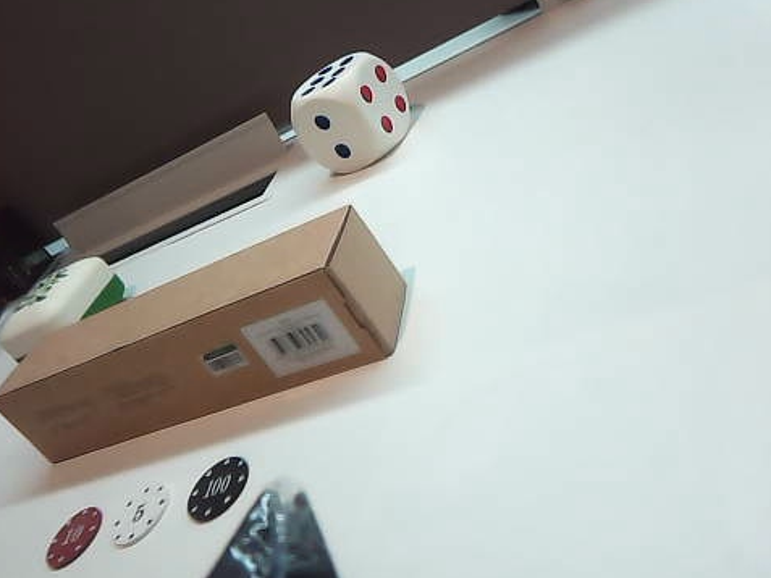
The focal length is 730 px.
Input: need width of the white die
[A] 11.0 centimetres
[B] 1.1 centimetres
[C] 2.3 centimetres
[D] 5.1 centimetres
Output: A
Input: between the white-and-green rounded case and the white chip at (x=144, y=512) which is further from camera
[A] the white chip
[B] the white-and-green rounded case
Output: B
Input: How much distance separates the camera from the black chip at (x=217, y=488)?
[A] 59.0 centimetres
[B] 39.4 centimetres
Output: B
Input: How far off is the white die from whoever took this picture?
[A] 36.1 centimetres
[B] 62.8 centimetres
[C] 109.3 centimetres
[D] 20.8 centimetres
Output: B
